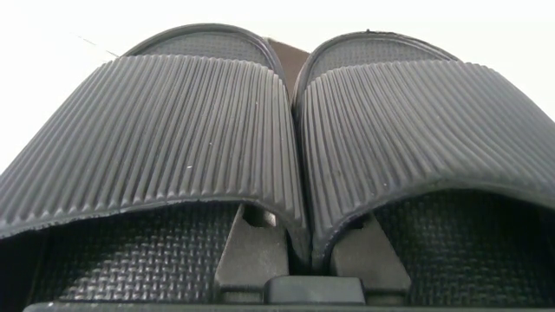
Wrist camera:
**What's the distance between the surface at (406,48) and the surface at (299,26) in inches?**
6.6 inches.

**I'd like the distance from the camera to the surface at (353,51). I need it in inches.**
4.9 inches.

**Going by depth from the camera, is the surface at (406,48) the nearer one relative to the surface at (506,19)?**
Yes.

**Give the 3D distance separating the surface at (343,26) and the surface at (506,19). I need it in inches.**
5.9 inches.

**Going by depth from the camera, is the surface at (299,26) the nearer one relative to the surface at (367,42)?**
No.

